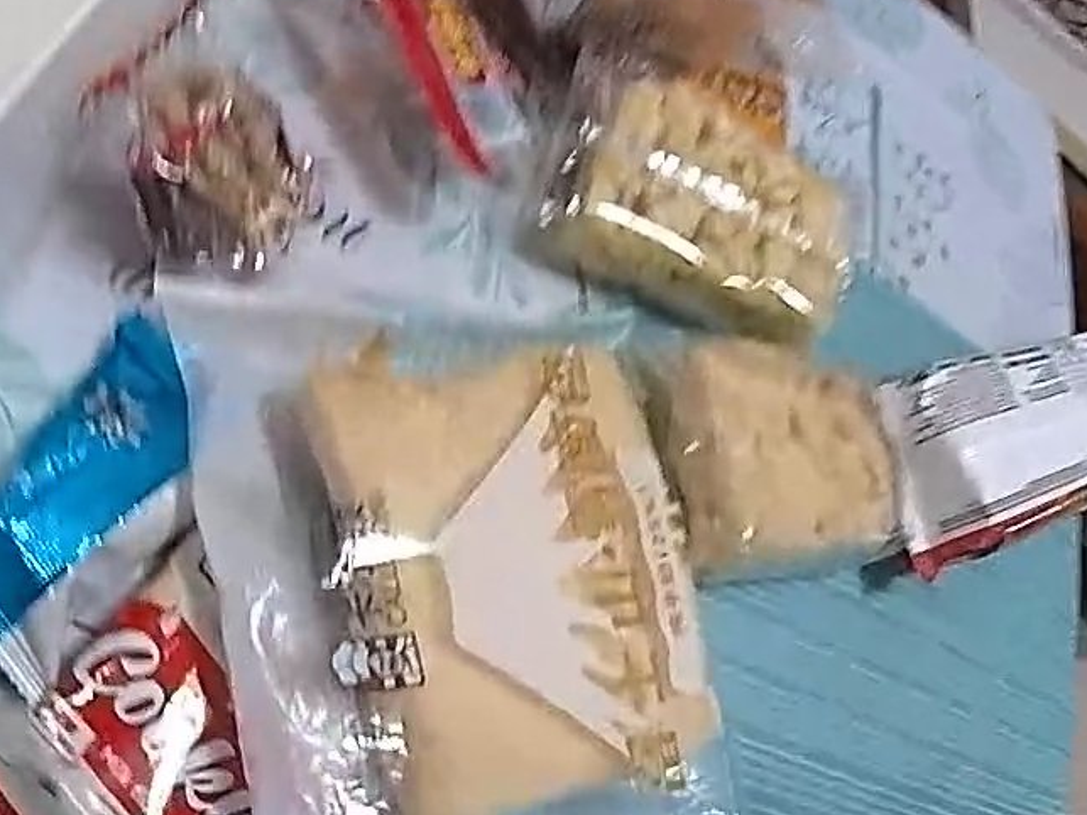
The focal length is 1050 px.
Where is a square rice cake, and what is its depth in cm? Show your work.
Location: (771, 457)
Edges: (759, 344), (787, 567)
Span in pixels = sqrt((787 - 759)^2 + (567 - 344)^2) = 225 px
Actual span ≈ 6.7 cm
Distance = focal length * actual span / span in pixels = 1050 * 6.7 / 225 = 31.3 cm
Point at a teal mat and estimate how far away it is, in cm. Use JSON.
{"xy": [903, 760], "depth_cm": 33.6}
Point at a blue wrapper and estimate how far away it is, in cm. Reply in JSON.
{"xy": [73, 474], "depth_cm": 20.1}
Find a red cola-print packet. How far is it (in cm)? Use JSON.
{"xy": [144, 744], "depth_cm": 19.4}
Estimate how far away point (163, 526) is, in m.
0.209
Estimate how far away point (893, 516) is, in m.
0.313
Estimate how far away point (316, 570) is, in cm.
21.8
